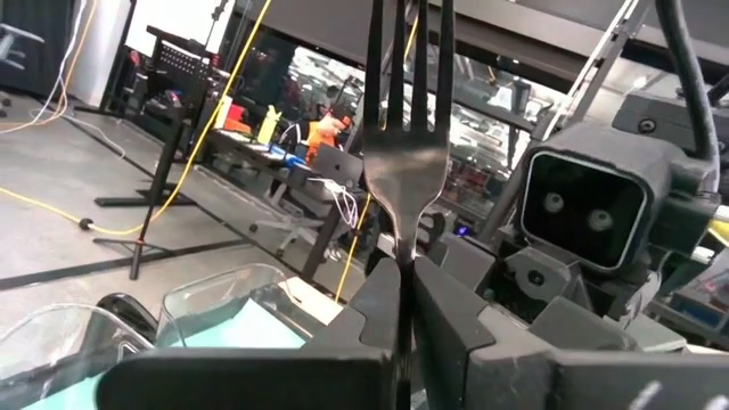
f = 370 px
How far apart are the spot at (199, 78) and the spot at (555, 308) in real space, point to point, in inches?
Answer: 89.1 in
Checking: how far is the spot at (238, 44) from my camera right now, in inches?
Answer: 136.7 in
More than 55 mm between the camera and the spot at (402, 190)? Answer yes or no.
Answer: Yes
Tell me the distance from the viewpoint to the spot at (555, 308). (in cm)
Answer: 13.0 cm
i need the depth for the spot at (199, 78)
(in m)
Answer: 2.018 m
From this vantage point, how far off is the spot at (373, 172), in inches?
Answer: 3.9 in
